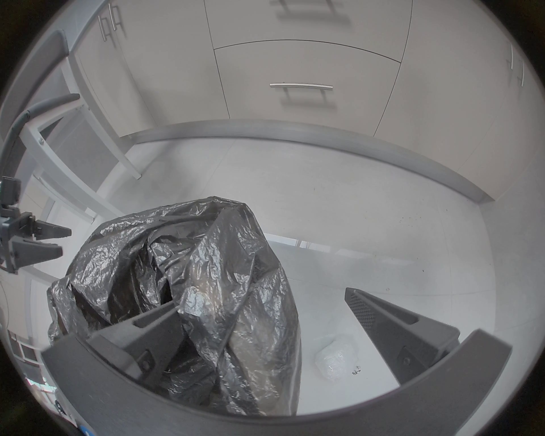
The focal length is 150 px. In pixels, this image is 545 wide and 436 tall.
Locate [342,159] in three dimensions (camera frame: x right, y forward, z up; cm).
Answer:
(24.4, 46.2, 20.4)

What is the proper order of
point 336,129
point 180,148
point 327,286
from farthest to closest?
point 180,148 → point 336,129 → point 327,286

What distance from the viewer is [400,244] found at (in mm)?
309

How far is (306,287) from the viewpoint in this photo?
28.5 centimetres

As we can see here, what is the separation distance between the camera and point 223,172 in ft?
1.499

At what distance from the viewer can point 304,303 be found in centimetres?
27.0

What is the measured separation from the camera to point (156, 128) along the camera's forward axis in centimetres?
55.3

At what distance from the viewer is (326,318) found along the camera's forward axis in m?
0.251

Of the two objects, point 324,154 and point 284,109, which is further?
point 324,154

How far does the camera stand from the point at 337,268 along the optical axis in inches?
11.72

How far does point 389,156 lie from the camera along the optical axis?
427 millimetres

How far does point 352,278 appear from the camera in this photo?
28.5 cm

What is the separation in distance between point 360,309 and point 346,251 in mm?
272

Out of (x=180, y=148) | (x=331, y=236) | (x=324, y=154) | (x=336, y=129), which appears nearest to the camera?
(x=331, y=236)

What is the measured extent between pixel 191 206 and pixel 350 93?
43.6 centimetres

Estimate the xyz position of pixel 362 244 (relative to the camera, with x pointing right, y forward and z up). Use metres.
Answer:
(0.216, 0.319, -0.063)

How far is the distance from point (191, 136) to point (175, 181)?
294 millimetres

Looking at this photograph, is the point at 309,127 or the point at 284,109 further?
the point at 309,127

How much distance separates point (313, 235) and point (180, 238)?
300 millimetres

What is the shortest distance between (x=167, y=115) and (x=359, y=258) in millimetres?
805

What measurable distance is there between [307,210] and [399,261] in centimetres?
27.3

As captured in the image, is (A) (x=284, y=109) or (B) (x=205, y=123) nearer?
(A) (x=284, y=109)

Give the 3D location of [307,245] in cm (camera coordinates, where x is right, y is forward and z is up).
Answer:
(8.1, 32.8, -6.1)
